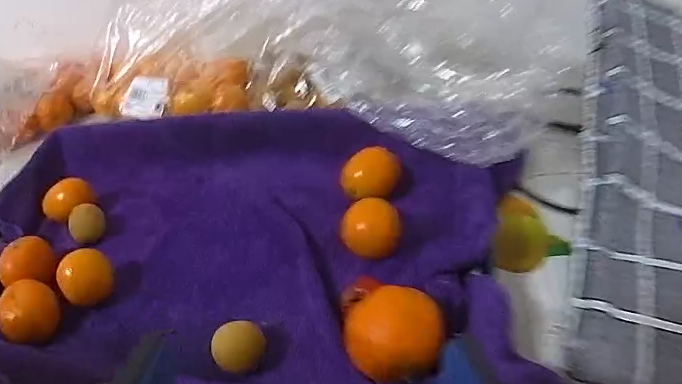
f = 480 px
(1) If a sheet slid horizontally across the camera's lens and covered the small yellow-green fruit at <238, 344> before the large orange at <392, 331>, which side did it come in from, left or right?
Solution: left
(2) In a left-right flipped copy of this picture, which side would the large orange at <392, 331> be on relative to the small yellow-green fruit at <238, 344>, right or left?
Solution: left
